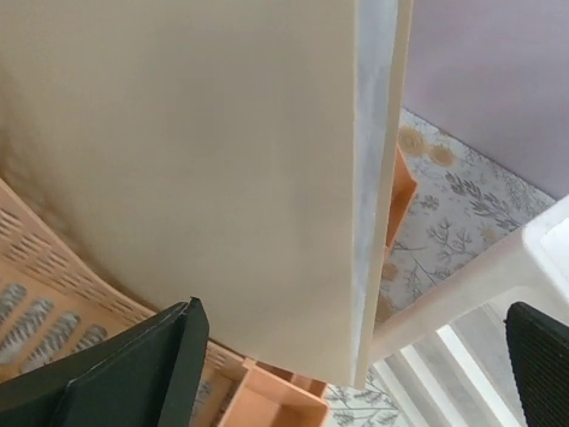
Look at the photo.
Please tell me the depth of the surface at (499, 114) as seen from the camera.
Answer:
About 536 millimeters from the camera.
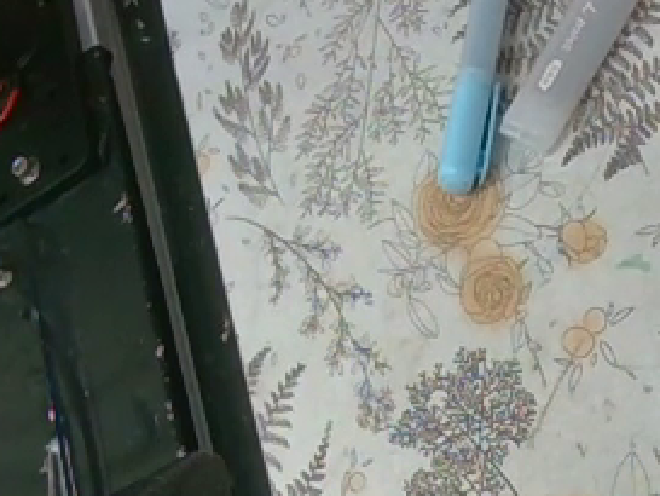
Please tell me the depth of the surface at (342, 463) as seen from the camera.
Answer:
About 409 millimeters from the camera.
